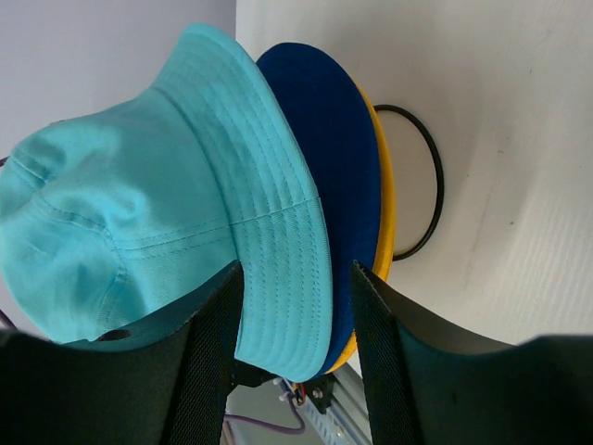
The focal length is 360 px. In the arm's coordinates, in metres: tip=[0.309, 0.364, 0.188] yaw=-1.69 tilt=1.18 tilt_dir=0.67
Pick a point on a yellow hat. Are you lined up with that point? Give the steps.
Yellow hat: pixel (385, 200)
Going straight down, the gripper lands at: (525, 222)
Gap right in the image ≈ -0.013 m
Gap up in the image ≈ 0.020 m
Image right, in the arm's axes = (cos(yaw), sin(yaw)) = (cos(-1.69), sin(-1.69)) = (-0.119, -0.993)
Image up, in the arm's axes = (-sin(yaw), cos(yaw)) = (0.993, -0.119)
Move = gap right * image right + gap up * image up = -0.013 * (-0.119, -0.993) + 0.020 * (0.993, -0.119) = (0.021, 0.011) m
Goal = tip + move = (0.309, 0.364) + (0.021, 0.011) = (0.330, 0.375) m
Length of the move = sqrt(0.021^2 + 0.011^2) = 0.024 m
Lined up (within 0.02 m)? 0.024 >= 0.02, so no
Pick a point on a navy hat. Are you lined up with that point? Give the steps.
Navy hat: pixel (329, 139)
Going straight down, the gripper lands at: (525, 222)
Gap right in the image ≈ -0.044 m
Gap up in the image ≈ 0.051 m
Image right, in the arm's axes = (cos(yaw), sin(yaw)) = (cos(-1.69), sin(-1.69)) = (-0.119, -0.993)
Image up, in the arm's axes = (-sin(yaw), cos(yaw)) = (0.993, -0.119)
Move = gap right * image right + gap up * image up = -0.044 * (-0.119, -0.993) + 0.051 * (0.993, -0.119) = (0.056, 0.038) m
Goal = tip + move = (0.309, 0.364) + (0.056, 0.038) = (0.365, 0.402) m
Length of the move = sqrt(0.056^2 + 0.038^2) = 0.068 m
Lined up (within 0.02 m)? 0.068 >= 0.02, so no
